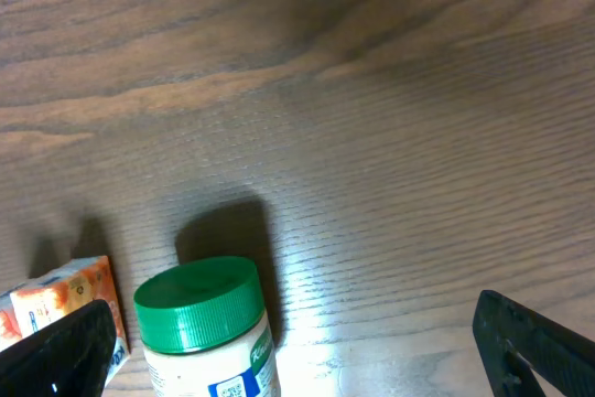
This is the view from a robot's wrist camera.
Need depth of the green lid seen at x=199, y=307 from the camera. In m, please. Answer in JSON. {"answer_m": 0.162}
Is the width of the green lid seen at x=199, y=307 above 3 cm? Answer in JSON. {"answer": true}
